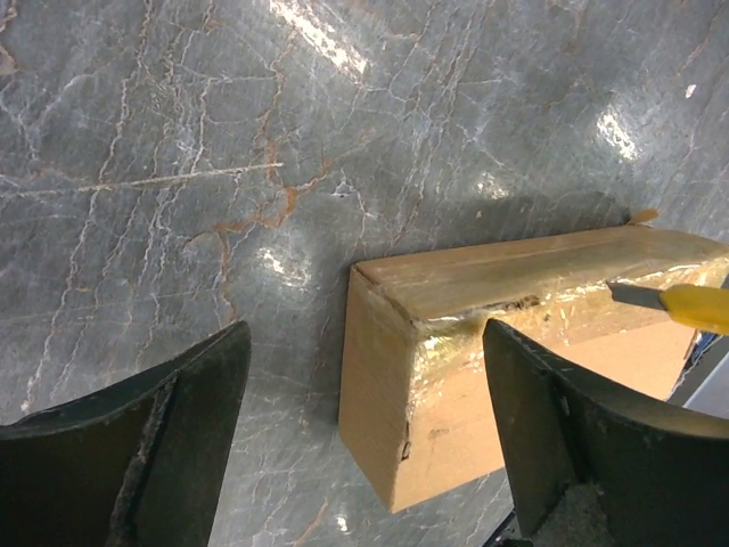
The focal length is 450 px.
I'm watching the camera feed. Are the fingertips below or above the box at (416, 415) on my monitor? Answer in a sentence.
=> The fingertips appear above the box at (416, 415) in the frame.
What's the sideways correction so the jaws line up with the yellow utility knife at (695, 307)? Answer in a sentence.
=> It comes to 10 cm right.
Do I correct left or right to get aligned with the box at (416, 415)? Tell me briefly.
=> Hmm, right.
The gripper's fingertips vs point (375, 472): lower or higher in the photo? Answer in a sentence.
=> In the photo, the gripper's fingertips appear higher than point (375, 472).
